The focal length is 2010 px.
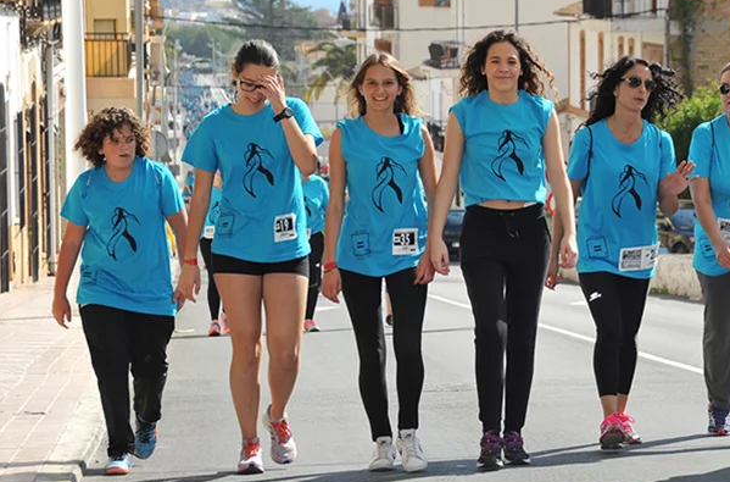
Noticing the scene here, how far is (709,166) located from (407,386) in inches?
76.8

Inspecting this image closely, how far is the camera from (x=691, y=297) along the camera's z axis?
31.3 m

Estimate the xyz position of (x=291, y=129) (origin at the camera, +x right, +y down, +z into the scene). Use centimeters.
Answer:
(-32, -48, 871)

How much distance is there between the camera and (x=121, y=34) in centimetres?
5379

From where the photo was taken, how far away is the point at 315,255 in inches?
687

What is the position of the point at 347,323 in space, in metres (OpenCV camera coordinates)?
(-0.18, 0.88, 21.27)

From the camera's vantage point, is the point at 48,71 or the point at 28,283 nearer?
the point at 28,283

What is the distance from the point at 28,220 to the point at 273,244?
27694 millimetres

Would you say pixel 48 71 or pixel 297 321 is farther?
pixel 48 71

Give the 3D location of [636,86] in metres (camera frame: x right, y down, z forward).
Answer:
(1.28, -0.73, 9.40)

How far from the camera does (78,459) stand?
9.45 meters

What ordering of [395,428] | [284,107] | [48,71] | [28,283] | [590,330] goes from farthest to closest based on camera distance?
[48,71]
[28,283]
[590,330]
[395,428]
[284,107]

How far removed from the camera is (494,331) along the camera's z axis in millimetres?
8872

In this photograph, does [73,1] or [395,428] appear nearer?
[395,428]

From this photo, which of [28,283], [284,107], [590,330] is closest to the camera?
[284,107]

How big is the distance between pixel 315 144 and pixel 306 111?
179 millimetres

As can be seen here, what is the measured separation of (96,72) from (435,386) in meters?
38.4

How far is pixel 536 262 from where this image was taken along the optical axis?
8863mm

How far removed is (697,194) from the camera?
958 cm

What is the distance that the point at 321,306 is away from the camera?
2520cm

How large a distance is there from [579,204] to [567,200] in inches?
28.2

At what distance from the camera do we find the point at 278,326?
29.4 ft

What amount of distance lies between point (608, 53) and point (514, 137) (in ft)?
178
